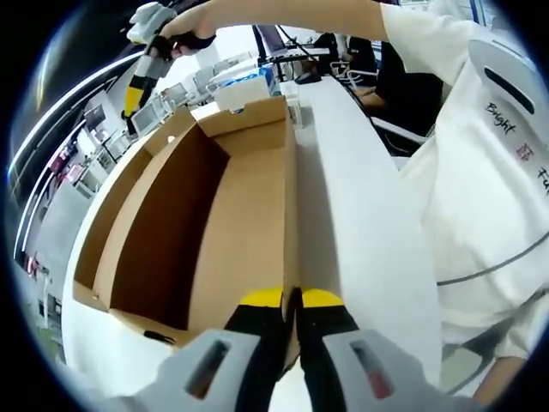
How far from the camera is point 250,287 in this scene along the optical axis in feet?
0.525

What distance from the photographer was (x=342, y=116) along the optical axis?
1.093 ft

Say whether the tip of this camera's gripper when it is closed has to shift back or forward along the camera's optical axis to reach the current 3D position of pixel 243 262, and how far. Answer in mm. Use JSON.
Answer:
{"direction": "forward", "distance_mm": 54}

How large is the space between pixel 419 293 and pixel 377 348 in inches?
5.05

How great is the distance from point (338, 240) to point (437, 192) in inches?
5.61

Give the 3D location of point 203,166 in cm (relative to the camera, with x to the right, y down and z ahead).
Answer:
(-13.2, -6.5, 25.6)

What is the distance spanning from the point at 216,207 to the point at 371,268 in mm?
205

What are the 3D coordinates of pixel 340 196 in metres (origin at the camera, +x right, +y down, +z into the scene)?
(0.064, -0.014, 0.213)

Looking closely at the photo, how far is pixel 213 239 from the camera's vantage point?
0.206 m

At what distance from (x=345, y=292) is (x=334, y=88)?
0.549m

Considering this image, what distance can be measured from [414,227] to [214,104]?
79.2cm

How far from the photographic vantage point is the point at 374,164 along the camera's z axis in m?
0.235

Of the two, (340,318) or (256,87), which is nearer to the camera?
(340,318)

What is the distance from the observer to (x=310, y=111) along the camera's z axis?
14.62 inches

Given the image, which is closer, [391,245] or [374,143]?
[391,245]

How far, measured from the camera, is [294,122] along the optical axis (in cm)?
31.7

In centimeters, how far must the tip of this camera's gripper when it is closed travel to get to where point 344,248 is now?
7.9

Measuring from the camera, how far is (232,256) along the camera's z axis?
186mm

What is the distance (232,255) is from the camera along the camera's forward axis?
187 millimetres

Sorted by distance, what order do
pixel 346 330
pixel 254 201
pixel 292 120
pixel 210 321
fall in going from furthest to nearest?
pixel 292 120 → pixel 254 201 → pixel 210 321 → pixel 346 330

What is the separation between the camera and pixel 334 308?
0.256 feet

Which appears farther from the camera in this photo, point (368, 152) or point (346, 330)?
point (368, 152)

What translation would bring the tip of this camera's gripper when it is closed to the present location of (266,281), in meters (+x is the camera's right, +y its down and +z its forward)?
(-0.018, 0.020, 0.037)

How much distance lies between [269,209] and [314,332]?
164 millimetres

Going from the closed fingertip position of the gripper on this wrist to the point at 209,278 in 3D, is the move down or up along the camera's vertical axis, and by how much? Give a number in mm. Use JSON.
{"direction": "down", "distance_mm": 26}

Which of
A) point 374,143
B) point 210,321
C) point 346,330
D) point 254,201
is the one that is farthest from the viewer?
point 374,143

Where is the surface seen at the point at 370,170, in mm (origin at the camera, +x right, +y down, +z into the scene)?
(115, -53, 230)
